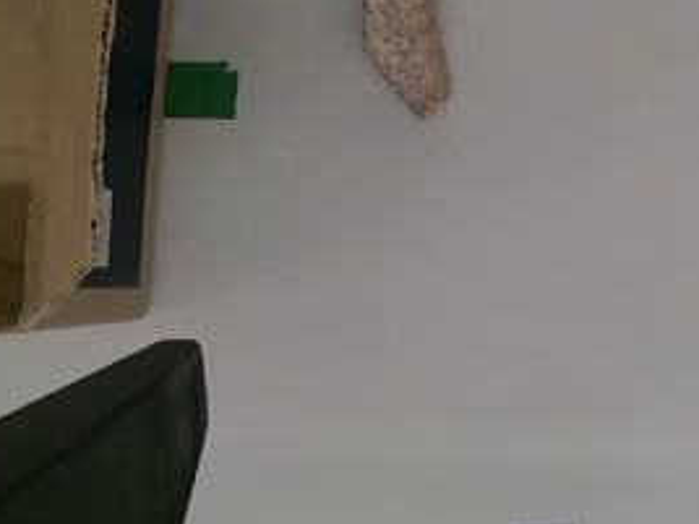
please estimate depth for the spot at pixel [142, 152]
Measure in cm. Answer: 43.2 centimeters, roughly.
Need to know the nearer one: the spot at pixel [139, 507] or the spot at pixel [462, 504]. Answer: It looks like the spot at pixel [139, 507] is nearer.
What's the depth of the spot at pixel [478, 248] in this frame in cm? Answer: 42.5 centimeters from the camera.
